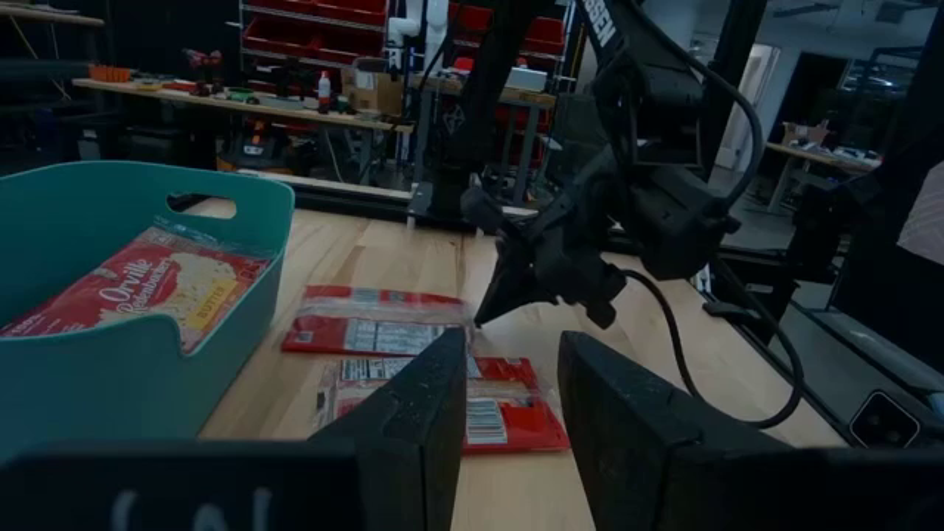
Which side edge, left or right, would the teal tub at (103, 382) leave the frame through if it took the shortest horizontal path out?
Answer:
Left
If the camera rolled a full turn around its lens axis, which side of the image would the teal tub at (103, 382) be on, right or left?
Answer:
Left
